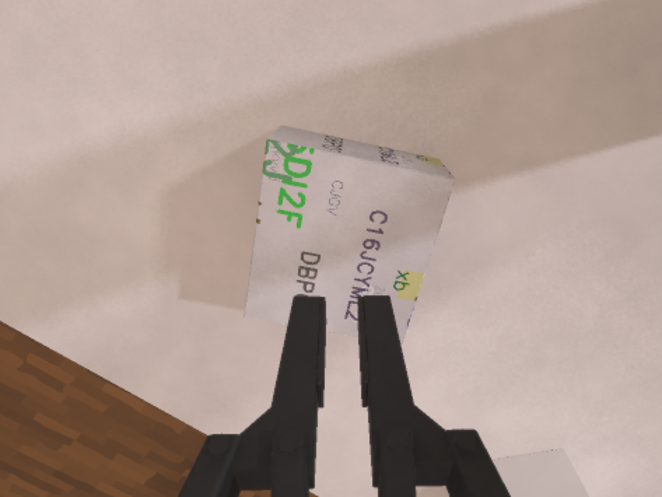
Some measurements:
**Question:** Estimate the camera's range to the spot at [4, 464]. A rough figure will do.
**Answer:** Maybe 58in.

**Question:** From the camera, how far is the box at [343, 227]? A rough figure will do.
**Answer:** About 8in from the camera.

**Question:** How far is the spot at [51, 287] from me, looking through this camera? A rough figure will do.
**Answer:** That's 11in.

